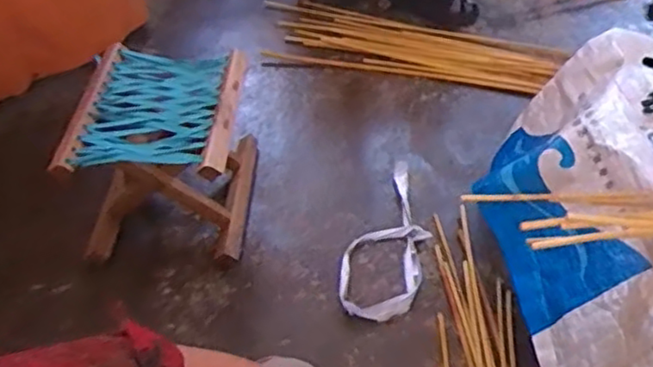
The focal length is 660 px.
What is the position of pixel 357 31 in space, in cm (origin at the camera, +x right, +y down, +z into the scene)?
(7.1, -35.3, 152.2)

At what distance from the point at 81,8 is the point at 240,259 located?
0.807m

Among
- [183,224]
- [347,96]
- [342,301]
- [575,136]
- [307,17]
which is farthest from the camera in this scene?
[307,17]

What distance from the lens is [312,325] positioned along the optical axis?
100.6 cm

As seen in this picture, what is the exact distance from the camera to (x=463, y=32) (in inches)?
59.41

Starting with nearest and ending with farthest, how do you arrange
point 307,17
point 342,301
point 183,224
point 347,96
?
point 342,301, point 183,224, point 347,96, point 307,17

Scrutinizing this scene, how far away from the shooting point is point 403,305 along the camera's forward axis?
1014 millimetres

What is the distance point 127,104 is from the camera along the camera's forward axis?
1.038 m

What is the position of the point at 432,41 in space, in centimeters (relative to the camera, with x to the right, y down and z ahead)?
(24.1, -32.1, 148.6)

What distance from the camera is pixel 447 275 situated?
1.067m

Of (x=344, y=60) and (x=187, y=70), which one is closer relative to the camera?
(x=187, y=70)

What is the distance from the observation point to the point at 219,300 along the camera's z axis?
1.043 meters

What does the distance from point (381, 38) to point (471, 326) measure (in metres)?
0.749

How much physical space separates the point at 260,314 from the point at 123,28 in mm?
906

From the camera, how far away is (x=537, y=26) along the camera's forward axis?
1544 millimetres

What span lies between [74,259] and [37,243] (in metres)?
0.089

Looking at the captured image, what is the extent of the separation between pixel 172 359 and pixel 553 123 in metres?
0.839

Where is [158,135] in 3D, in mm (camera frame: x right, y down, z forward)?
(-254, -72, 994)

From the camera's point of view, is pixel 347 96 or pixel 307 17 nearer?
pixel 347 96

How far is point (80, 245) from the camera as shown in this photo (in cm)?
112.3

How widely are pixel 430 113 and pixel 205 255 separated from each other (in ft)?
1.792

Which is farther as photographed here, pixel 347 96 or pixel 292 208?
pixel 347 96

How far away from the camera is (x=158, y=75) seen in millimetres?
1082
